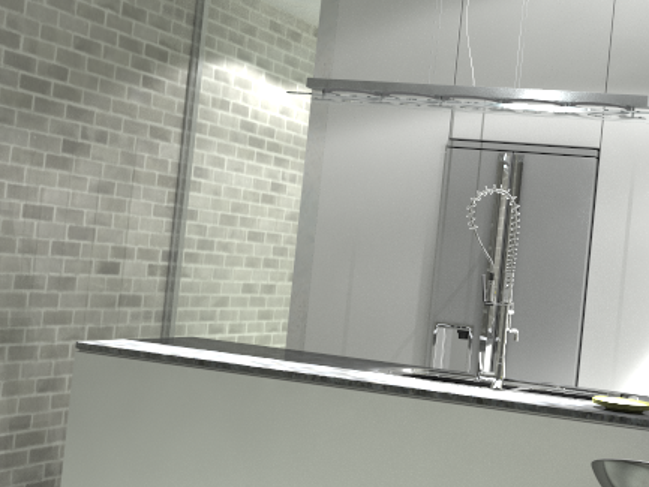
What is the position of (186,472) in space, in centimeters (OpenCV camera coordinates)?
(-50, 84, 490)

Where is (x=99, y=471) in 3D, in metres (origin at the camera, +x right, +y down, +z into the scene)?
(-0.84, 0.85, 5.04)

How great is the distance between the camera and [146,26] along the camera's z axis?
7413mm

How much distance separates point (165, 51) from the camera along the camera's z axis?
7.63 meters

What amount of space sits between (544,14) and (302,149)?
1.78 m

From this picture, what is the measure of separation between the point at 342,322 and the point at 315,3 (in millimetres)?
1973

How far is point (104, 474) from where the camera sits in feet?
16.5

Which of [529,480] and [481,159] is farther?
[481,159]

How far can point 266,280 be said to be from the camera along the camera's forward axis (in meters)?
7.63

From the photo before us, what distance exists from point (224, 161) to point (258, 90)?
0.46 metres

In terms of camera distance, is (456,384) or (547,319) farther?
(547,319)

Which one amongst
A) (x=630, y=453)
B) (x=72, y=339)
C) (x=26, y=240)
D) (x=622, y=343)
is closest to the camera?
(x=630, y=453)

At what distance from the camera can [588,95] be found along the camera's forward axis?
5.02 meters

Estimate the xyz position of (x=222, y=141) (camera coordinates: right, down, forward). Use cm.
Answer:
(-59, -59, 778)

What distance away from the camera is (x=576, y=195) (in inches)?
246

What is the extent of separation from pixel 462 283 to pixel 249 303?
5.40 ft

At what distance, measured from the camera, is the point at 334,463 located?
4.67 meters

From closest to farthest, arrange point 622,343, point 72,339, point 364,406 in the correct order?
point 364,406
point 622,343
point 72,339

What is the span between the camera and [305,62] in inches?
299

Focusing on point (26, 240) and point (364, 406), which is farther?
point (26, 240)

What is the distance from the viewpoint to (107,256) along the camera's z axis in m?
7.27

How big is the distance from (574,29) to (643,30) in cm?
33

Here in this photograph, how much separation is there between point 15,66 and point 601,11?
280cm
